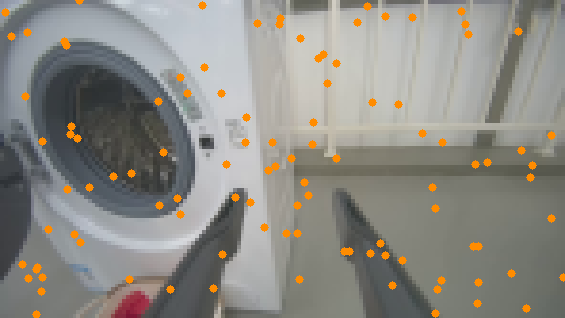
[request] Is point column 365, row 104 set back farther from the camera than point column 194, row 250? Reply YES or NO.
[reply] YES.
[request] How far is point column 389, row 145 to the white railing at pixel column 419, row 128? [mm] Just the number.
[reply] 200
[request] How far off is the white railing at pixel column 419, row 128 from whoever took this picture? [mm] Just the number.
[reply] 1106
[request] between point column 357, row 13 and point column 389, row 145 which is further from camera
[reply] point column 389, row 145
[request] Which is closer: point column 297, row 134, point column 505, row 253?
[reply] point column 505, row 253
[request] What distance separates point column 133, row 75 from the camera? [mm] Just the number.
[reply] 319
